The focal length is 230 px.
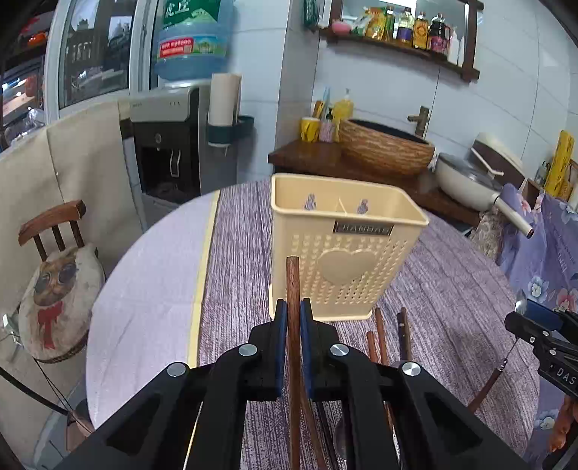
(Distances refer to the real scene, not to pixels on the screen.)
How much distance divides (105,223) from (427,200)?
114.0 cm

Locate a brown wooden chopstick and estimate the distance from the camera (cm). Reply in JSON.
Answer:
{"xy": [292, 295], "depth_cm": 11.8}

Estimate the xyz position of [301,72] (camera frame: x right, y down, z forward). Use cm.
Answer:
(4.8, -67.8, 79.0)

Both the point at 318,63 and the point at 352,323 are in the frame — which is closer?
the point at 352,323

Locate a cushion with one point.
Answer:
[55, 280]

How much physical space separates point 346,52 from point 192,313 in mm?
1177

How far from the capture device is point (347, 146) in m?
0.75

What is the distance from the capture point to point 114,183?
67.1 centimetres

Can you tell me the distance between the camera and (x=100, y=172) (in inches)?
23.42

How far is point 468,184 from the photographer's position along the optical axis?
0.56 metres

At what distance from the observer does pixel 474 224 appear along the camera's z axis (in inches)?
23.85

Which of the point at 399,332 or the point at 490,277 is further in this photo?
the point at 490,277

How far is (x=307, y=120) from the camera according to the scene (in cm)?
92.8

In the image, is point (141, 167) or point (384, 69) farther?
point (384, 69)

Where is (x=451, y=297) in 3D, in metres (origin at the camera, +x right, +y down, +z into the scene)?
(0.271, 0.101, 0.305)

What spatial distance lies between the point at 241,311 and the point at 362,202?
0.19 metres

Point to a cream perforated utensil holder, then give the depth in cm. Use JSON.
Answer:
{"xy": [341, 250], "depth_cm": 19.1}

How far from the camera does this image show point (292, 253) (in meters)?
0.19

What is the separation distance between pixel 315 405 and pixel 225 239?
278 millimetres

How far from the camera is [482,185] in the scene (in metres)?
0.53
